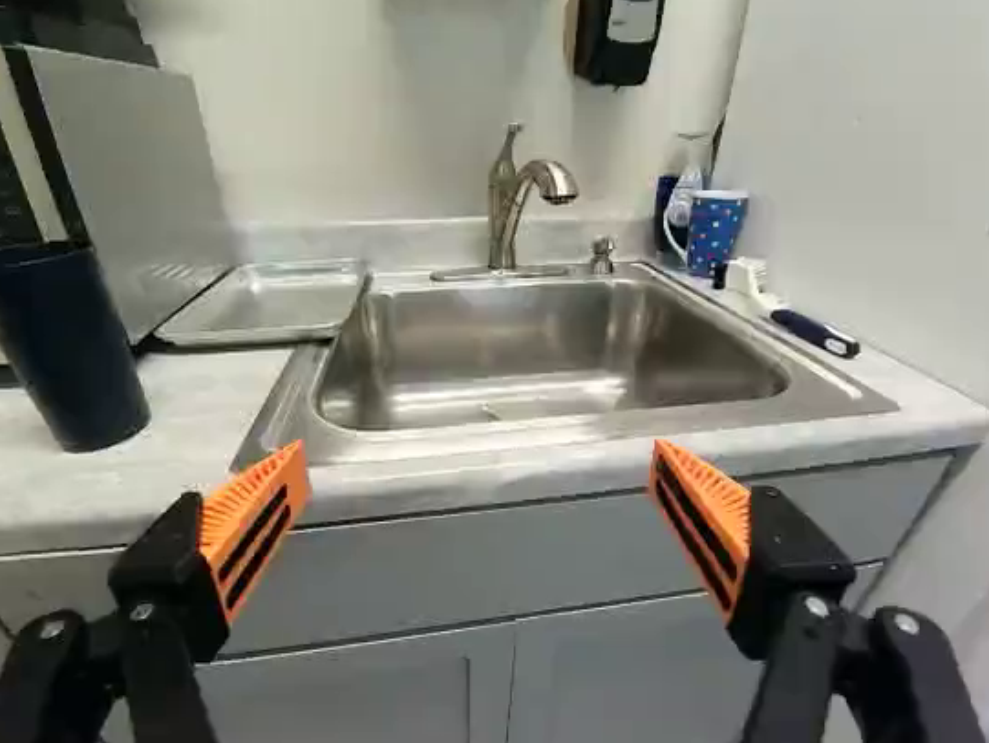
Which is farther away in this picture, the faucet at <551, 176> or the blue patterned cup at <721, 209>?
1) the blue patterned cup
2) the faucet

1)

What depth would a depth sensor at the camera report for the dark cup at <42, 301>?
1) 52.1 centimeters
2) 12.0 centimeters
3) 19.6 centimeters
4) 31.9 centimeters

4)

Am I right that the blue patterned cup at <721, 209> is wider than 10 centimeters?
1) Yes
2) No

2)

